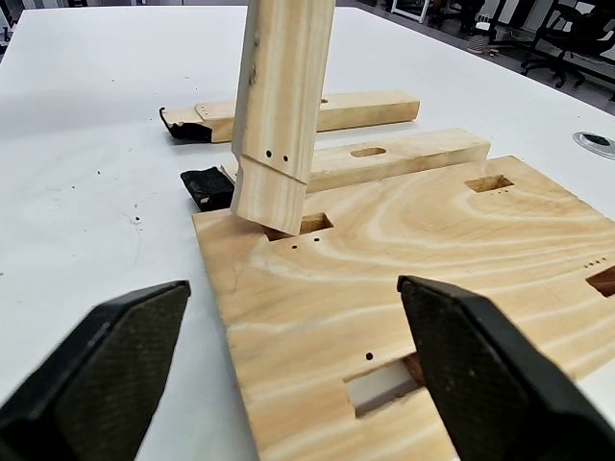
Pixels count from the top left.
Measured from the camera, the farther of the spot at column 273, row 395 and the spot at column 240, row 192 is the spot at column 240, row 192.
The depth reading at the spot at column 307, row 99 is 5.7 inches.
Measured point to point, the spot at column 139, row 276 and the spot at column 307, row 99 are 4.9 inches apart.
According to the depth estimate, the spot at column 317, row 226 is 6.6 inches from the camera.
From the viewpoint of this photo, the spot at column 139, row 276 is 6.0 inches away.
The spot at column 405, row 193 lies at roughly 7.3 inches from the camera.
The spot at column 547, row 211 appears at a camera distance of 7.1 inches.
